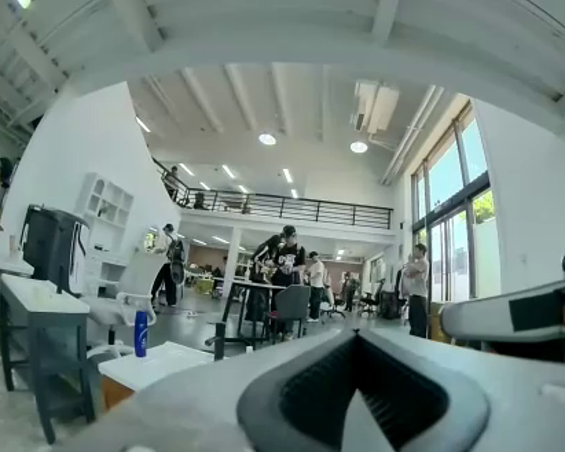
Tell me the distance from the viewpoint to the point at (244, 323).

Maybe 342.1 cm.

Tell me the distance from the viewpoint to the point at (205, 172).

Maybe 908.6 cm.

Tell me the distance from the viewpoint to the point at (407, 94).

Maybe 369.6 cm.

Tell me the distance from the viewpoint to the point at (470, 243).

Maybe 239.3 cm.

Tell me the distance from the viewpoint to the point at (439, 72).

Maybe 92.6 cm.

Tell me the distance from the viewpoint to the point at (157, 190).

Maybe 472.0 cm.

